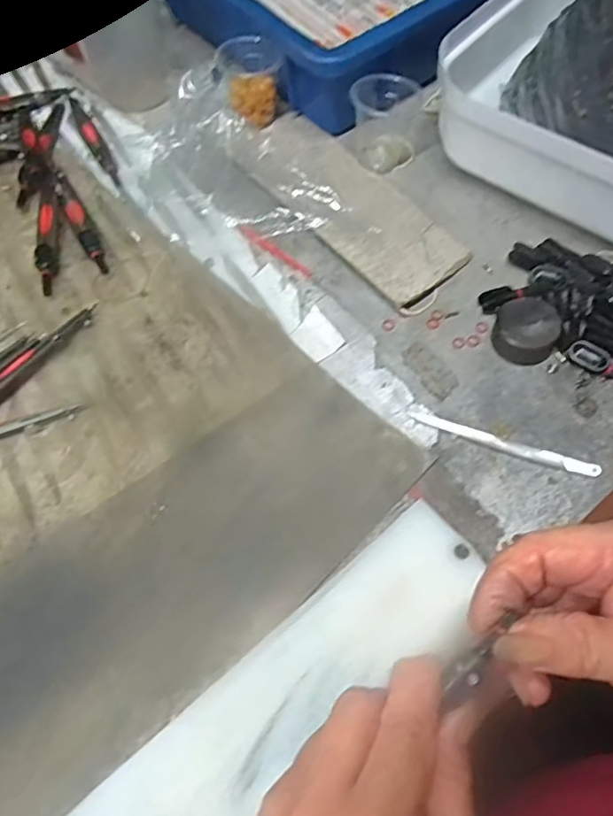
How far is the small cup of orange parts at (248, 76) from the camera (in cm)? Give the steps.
Edge pixels: (259, 36), (259, 129)
True size ≈ 7.4 cm
Size in pixels = 129 - 36 = 93 px
Focal length ≈ 590 px
Depth = focal length · true size / size in pixels = 590 · 7.4 / 93 = 46.9 cm
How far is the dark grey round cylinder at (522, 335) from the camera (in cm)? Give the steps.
Edge pixels: (491, 331), (561, 331)
True size ≈ 4.4 cm
Size in pixels = 561 - 491 = 70 px
Depth = focal length · true size / size in pixels = 590 · 4.4 / 70 = 37.1 cm
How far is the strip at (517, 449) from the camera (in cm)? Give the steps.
Edge pixels: (410, 417), (600, 474)
True size ≈ 11.5 cm
Size in pixels = √((600 - 410)² + (474 - 417)²) = 198 px
Depth = focal length · true size / size in pixels = 590 · 11.5 / 198 = 34.3 cm
